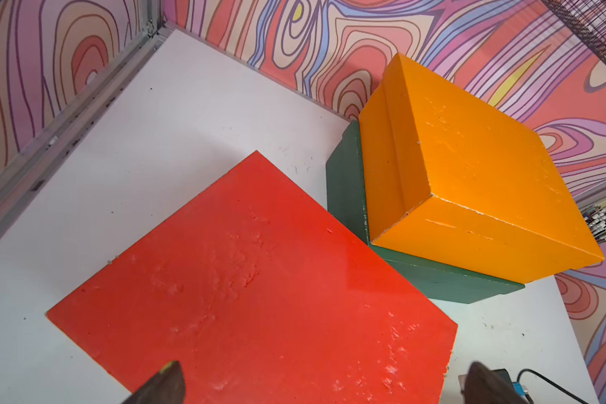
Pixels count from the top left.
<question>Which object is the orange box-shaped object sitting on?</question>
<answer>It is sitting on a dark green object.</answer>
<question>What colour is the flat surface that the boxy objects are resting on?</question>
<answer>The surface is white.</answer>
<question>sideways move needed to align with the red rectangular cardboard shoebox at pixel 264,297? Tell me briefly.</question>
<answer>Just about 54 millimetres to the left.</answer>
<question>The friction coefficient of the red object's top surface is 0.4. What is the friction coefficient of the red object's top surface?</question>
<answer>It is 0.4.</answer>
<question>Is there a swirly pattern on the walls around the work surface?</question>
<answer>Yes, there is.</answer>
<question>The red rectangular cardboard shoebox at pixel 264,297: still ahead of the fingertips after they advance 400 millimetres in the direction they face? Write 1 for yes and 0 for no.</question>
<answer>0</answer>
